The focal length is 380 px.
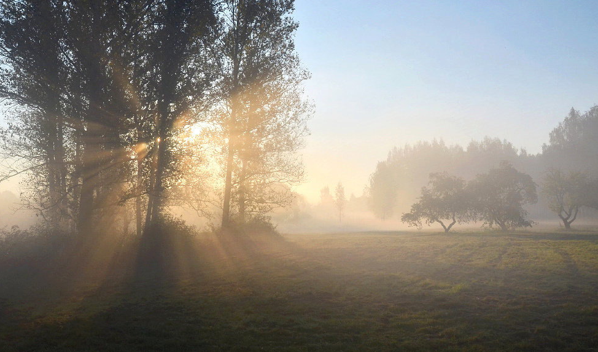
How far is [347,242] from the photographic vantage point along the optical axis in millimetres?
30259

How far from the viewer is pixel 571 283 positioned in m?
14.2

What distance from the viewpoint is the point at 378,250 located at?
24.1 m

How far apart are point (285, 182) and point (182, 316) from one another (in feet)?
60.6

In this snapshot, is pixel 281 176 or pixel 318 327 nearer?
pixel 318 327

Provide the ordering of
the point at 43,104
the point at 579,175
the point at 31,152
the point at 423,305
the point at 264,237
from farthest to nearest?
the point at 579,175, the point at 264,237, the point at 31,152, the point at 43,104, the point at 423,305

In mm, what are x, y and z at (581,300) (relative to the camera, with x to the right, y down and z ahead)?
(8903, 3918, 12286)

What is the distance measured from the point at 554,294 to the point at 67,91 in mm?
20426

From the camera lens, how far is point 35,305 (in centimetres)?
1164

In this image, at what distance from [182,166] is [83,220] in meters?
5.26

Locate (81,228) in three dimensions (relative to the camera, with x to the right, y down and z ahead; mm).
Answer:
(-10430, 2529, 17746)

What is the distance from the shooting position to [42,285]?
47.0 ft

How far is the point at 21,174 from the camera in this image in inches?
866

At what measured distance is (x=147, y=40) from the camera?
58.1 feet

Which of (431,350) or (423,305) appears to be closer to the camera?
(431,350)

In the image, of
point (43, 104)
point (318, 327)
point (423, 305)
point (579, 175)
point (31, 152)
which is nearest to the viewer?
point (318, 327)

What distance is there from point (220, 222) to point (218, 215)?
60 centimetres

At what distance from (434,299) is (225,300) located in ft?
22.7

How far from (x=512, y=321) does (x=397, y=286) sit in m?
4.47

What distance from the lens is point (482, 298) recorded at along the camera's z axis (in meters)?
12.7

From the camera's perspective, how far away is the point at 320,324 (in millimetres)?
10225

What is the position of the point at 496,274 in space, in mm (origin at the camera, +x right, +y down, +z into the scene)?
(8285, 4157, 16217)
